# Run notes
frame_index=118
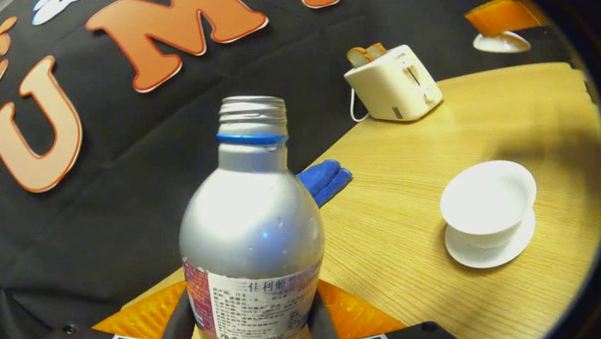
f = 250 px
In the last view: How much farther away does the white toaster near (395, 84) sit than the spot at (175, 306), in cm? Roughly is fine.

30

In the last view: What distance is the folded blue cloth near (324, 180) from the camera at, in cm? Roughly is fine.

36

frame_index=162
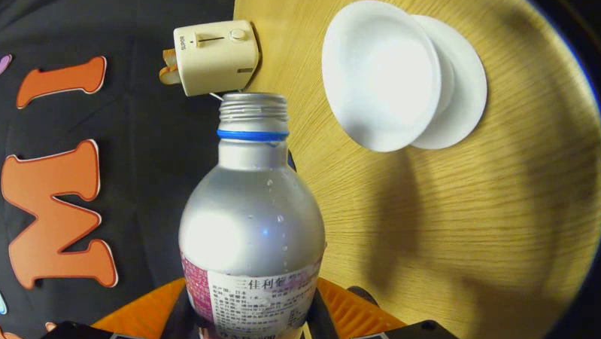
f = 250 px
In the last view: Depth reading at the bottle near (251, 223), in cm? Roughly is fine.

7

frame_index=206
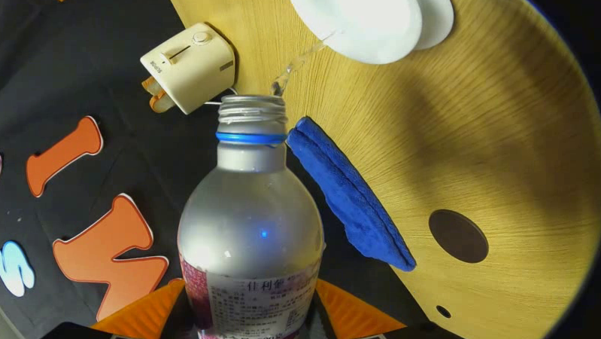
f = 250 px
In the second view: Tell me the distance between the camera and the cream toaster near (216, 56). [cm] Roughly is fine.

32

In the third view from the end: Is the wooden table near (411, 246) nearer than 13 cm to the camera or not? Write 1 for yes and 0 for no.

0

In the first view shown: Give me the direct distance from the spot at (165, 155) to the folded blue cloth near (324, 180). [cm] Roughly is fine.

28

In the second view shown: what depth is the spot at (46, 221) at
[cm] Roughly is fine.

30

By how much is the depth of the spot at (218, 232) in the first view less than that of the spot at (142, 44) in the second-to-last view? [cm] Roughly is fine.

40

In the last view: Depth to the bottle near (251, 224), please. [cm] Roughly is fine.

8

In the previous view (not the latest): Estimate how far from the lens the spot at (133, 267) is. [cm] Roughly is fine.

45

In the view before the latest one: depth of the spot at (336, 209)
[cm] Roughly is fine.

25

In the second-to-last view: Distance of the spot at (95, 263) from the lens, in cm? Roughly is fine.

36

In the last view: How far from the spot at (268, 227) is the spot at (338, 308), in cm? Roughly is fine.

6

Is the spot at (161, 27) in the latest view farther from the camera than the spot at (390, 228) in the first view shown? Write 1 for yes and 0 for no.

1

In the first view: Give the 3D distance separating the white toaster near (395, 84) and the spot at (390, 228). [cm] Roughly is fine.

29

